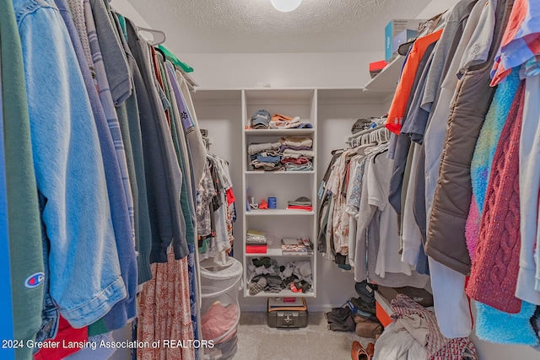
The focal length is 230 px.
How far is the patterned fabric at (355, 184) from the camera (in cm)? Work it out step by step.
Edge pixels: (359, 159), (351, 216)
True size ≈ 35.7 cm
Size in the image = √((359 − 351)² + (216 − 159)²) = 58 px
Distance = focal length × true size / size in the image = 230 × 35.7 / 58 = 141.6 cm
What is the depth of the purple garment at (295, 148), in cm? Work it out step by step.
Edge pixels: (280, 148), (311, 148)
True size ≈ 28.8 cm
Size in the image = 311 − 280 = 31 px
Distance = focal length × true size / size in the image = 230 × 28.8 / 31 = 213.7 cm
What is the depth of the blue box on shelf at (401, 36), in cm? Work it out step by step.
Edge pixels: (384, 57), (423, 20)
True size ≈ 30.9 cm
Size in the image = √((423 − 384)² + (57 − 20)²) = 54 px
Distance = focal length × true size / size in the image = 230 × 30.9 / 54 = 131.6 cm
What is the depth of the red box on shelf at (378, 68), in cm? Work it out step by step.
Edge pixels: (370, 76), (387, 62)
True size ≈ 15.7 cm
Size in the image = √((387 − 370)² + (76 − 62)²) = 22 px
Distance = focal length × true size / size in the image = 230 × 15.7 / 22 = 164.1 cm
